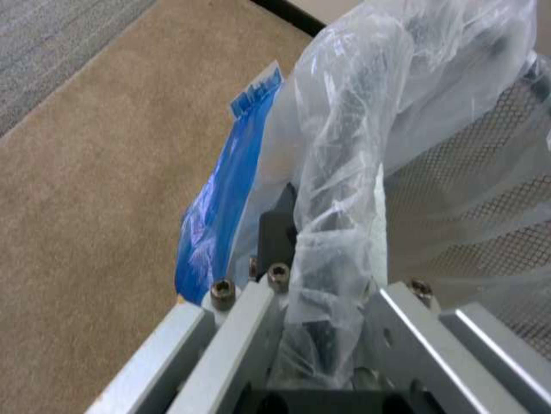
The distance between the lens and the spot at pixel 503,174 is 0.176 m.
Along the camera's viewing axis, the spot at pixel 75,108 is 0.551 m out.
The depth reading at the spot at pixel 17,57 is 0.566 m.
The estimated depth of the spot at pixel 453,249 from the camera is 0.205 m.
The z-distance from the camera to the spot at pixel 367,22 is 0.107 m.
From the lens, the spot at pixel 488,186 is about 0.182 m away.
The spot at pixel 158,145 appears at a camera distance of 0.568 m.
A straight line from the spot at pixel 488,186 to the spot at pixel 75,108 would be 0.670 m long.
